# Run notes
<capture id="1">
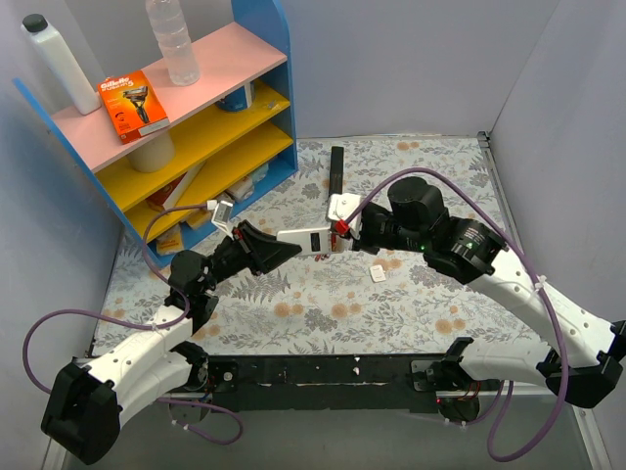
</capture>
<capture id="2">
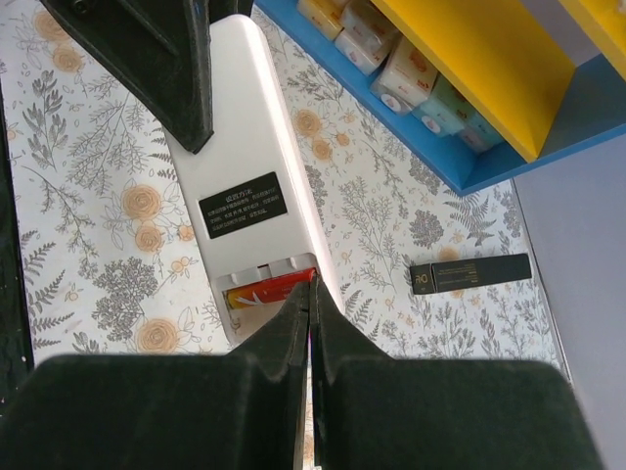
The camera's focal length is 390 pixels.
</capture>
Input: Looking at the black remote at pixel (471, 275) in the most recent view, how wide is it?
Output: 3.7 centimetres
